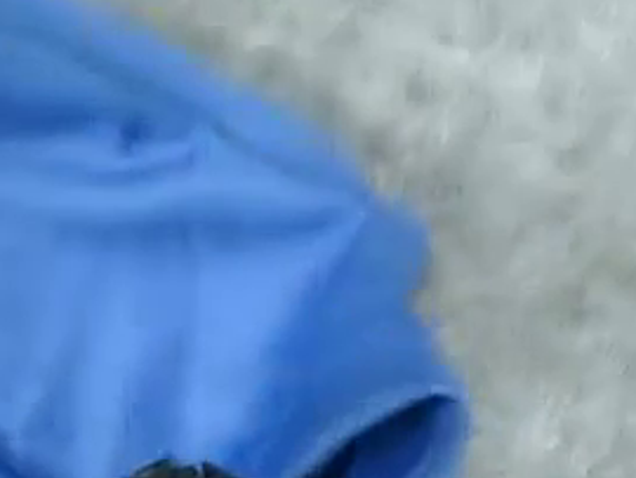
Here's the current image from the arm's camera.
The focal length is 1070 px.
[request] Judge whether the spot at pixel (114,316) lies more than 40 cm away from the camera.
(A) No
(B) Yes
[reply] A
[request] Am I right that the spot at pixel (580,281) is closer to the camera than the spot at pixel (123,130), or not?
(A) Yes
(B) No
[reply] B
[request] What's the length of the vector from the spot at pixel (114,316) to the spot at pixel (403,22)?
(A) 3.4 cm
(B) 7.0 cm
(C) 14.5 cm
(D) 30.1 cm
[reply] B
[request] What's the depth to the spot at pixel (406,20)?
(A) 8.2 cm
(B) 18.7 cm
(C) 12.4 cm
(D) 28.2 cm
[reply] B
